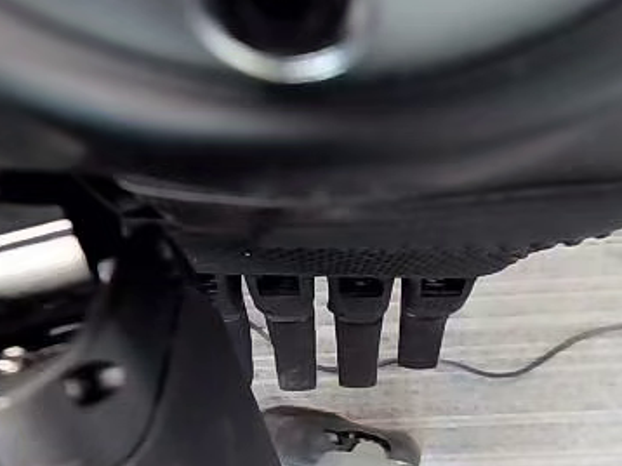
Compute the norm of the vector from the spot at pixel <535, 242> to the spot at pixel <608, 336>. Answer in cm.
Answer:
Measured in 3D, the distance from the spot at pixel <535, 242> to the spot at pixel <608, 336> is 56.7 cm.
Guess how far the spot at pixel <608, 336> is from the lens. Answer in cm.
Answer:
The range from the camera to the spot at pixel <608, 336> is 55.1 cm.
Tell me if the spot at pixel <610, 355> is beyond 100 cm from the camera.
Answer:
no
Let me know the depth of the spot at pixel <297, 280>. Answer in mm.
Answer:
The z-distance from the camera to the spot at pixel <297, 280> is 131 mm.
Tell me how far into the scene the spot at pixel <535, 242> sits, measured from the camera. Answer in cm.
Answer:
The spot at pixel <535, 242> sits 8.1 cm from the camera.
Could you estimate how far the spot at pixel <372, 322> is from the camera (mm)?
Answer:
The distance between the lens and the spot at pixel <372, 322> is 165 mm.
